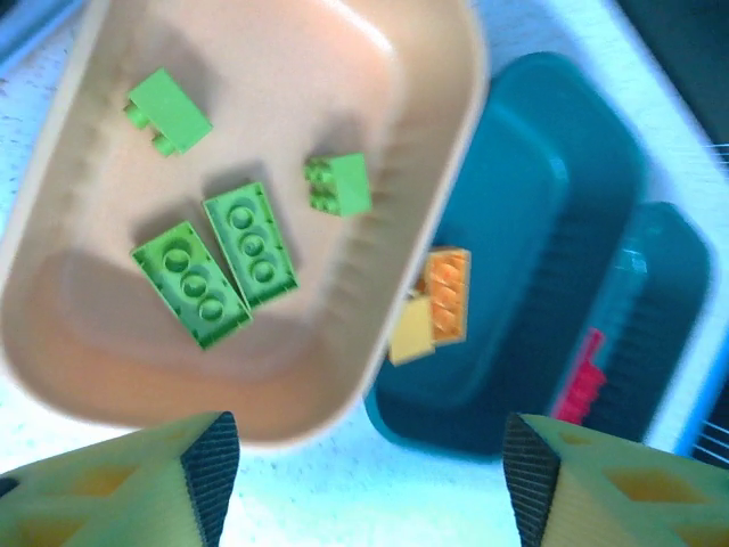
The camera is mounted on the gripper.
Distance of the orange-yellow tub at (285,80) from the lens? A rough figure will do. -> It's 24 cm away.
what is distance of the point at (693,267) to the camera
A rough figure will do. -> Around 40 cm.
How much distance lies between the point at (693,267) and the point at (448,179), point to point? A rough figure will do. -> Close to 31 cm.
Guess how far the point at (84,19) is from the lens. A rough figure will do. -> 15 cm from the camera.
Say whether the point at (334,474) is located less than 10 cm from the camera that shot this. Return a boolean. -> False
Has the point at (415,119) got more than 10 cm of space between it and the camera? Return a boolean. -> True
